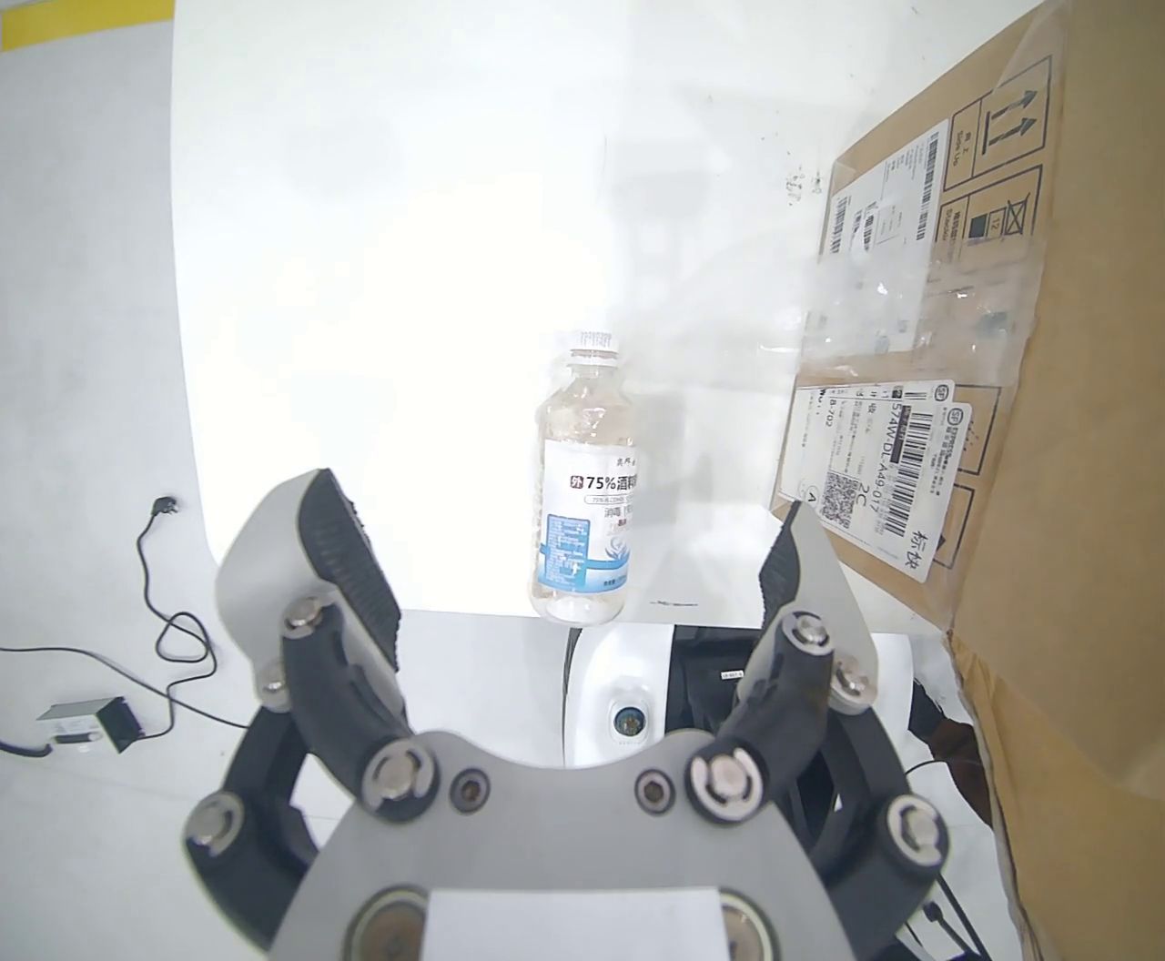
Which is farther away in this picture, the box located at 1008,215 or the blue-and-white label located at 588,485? Farther: the blue-and-white label
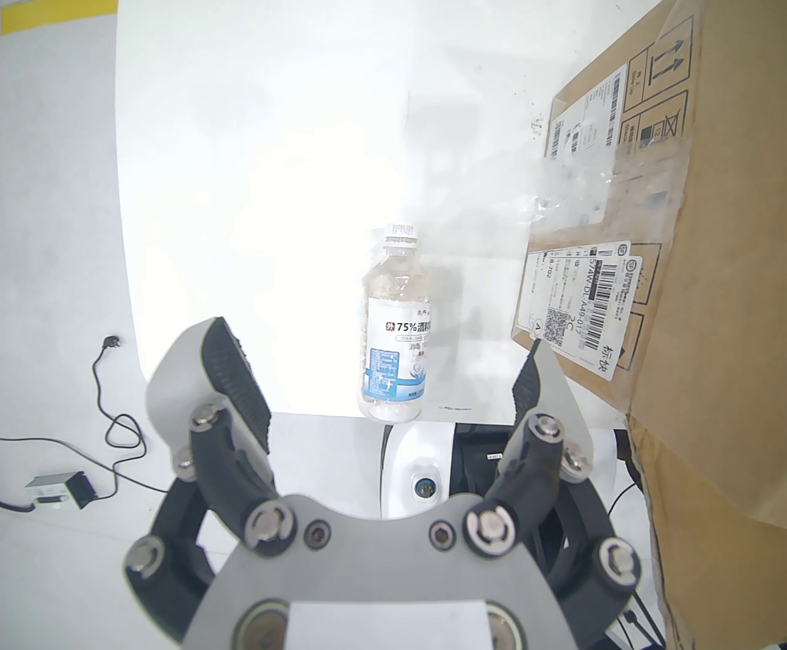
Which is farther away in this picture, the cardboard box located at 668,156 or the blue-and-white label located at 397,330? Farther: the blue-and-white label
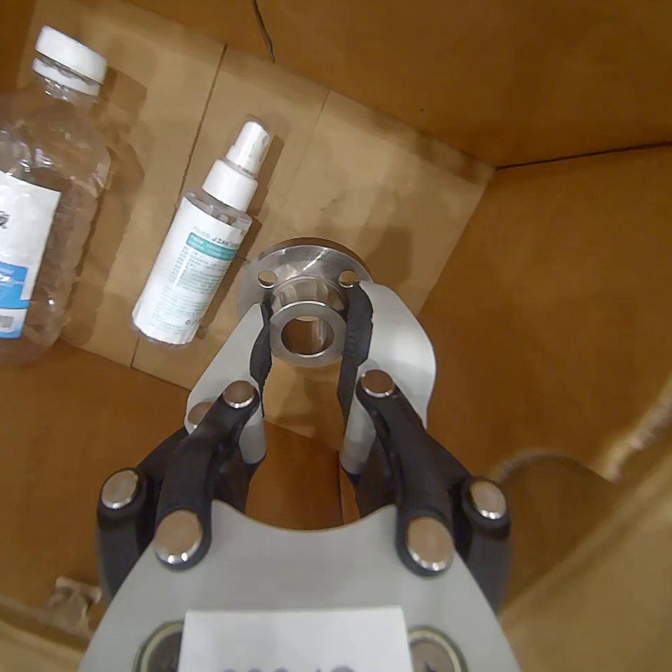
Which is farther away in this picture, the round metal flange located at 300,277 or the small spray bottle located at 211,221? Farther: the small spray bottle
